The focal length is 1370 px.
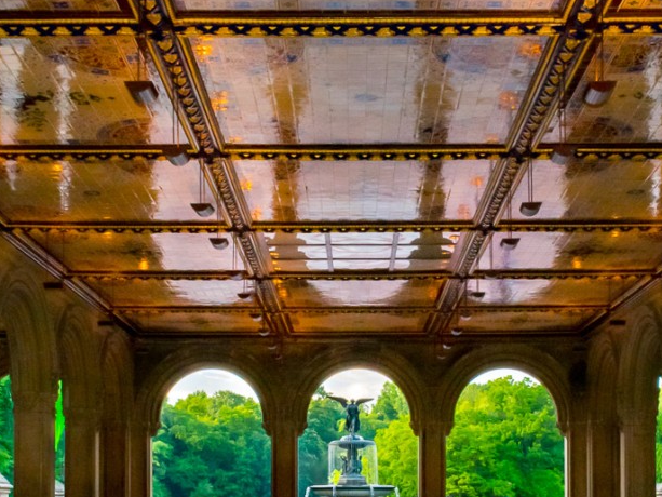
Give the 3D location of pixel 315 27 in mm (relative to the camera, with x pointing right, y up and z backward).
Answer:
(-116, 1676, -10529)

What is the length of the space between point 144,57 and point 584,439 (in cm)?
1973

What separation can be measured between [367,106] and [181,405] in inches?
2506

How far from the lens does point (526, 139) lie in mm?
13838

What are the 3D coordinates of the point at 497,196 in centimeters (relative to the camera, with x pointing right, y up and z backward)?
(195, 61, -1621)

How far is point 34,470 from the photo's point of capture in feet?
68.5

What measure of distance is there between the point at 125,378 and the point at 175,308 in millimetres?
4027

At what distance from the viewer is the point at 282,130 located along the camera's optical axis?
44.8ft

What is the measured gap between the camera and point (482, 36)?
35.7 ft

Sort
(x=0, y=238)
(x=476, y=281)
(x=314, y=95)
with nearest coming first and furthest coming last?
1. (x=314, y=95)
2. (x=0, y=238)
3. (x=476, y=281)

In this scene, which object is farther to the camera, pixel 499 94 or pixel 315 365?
pixel 315 365

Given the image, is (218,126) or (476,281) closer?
(218,126)

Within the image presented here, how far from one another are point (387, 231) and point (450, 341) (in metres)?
10.4

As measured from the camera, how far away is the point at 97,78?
12127 millimetres

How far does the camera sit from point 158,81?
39.7 ft

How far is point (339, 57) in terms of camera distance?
11.5m

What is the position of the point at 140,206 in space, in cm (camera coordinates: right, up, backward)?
(-236, 52, -1704)

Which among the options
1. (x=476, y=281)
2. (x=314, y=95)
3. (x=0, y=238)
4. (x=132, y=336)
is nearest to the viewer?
(x=314, y=95)

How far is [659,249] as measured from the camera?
65.9ft

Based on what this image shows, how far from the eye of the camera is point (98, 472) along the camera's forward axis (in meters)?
27.5

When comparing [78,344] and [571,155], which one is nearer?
[571,155]

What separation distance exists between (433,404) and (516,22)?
1939cm

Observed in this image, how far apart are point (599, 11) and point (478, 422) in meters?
55.8
